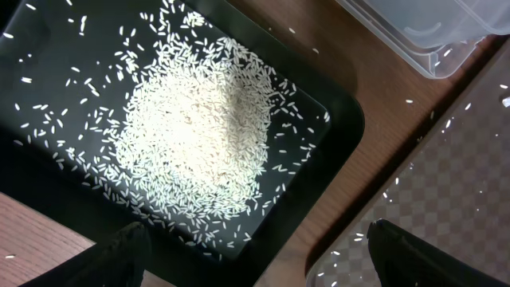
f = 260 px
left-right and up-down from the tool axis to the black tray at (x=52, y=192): left 15.4 centimetres and down 4.6 centimetres
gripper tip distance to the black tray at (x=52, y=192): 18.2 centimetres
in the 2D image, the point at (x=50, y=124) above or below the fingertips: above
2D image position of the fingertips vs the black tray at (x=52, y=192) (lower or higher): lower
